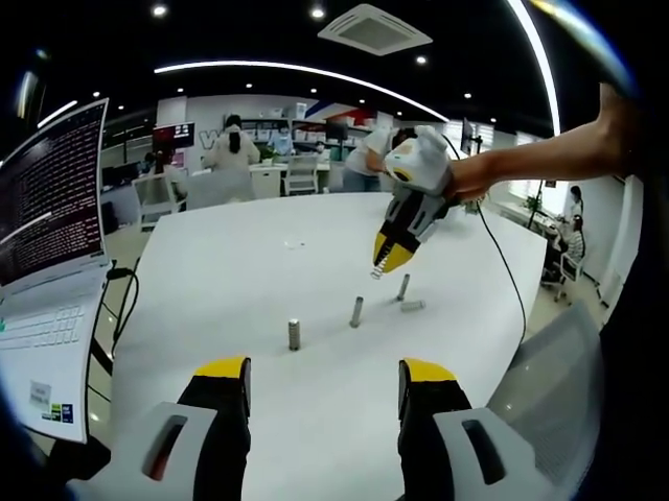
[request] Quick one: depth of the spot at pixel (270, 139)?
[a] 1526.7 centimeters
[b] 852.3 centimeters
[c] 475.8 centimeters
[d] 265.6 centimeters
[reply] c
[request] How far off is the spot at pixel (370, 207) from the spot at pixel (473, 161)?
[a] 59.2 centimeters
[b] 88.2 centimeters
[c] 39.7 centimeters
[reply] b
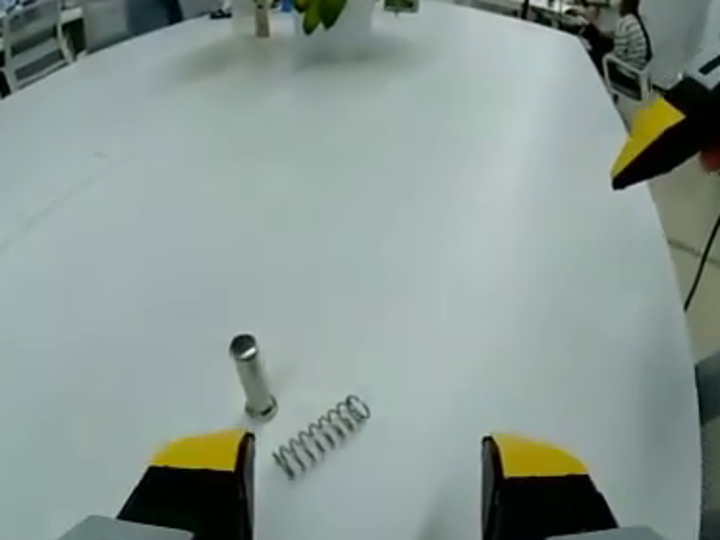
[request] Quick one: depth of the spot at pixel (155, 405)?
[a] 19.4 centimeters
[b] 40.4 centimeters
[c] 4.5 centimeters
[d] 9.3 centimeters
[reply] a
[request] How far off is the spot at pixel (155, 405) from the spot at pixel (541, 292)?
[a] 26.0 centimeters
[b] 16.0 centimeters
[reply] a
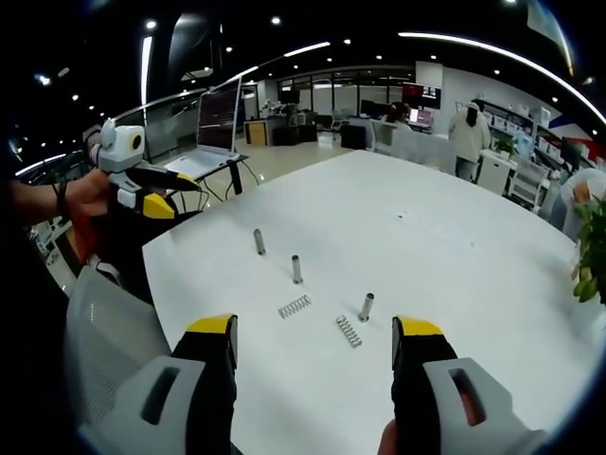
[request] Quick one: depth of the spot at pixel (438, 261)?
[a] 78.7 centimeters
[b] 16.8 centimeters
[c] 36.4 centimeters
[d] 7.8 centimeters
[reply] c
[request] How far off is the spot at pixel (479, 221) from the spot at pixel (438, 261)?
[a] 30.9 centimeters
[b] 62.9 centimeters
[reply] a
